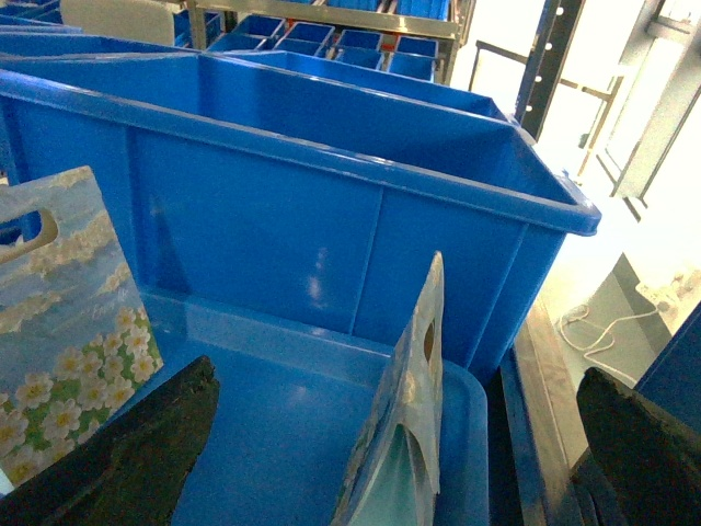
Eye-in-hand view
Q: Which one is closer up, the surface at (278,310) or the surface at (256,183)?
A: The surface at (256,183).
Q: Tell me if the surface at (168,250) is nearer to the camera than 71 centimetres.
A: Yes.
Q: How far from the surface at (278,310) is the surface at (459,238)?
A: 15.9 centimetres.
Q: Nearer to camera: the surface at (211,220), or the surface at (89,297)?
A: The surface at (89,297).
